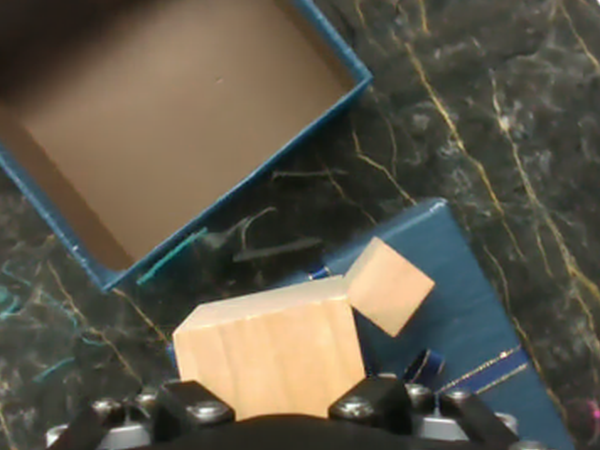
The width of the block located at [388, 287] is 3 cm.
Of the block located at [388, 287] and the navy gift box located at [133, 56], the one with the larger depth is the navy gift box.
